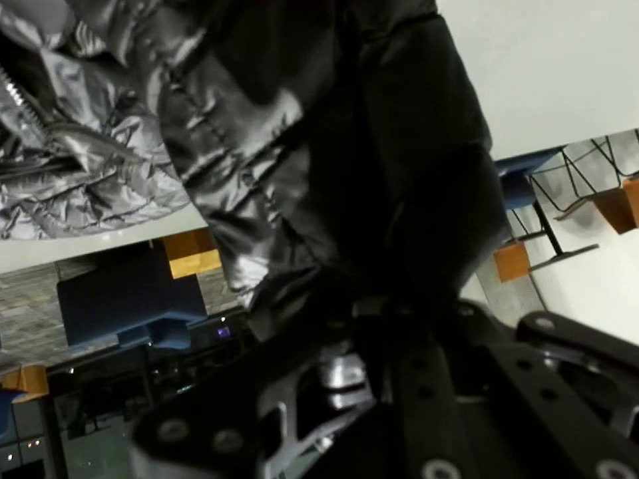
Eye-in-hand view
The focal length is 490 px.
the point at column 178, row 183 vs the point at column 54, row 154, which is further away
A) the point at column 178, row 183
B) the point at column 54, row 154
A
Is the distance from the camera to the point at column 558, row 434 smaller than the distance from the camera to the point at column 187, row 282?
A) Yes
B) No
A
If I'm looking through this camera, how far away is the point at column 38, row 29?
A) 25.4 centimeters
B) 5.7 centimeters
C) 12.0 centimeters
A
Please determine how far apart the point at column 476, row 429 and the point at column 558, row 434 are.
1.5 centimeters
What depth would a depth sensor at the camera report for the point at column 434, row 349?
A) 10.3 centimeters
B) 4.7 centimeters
A
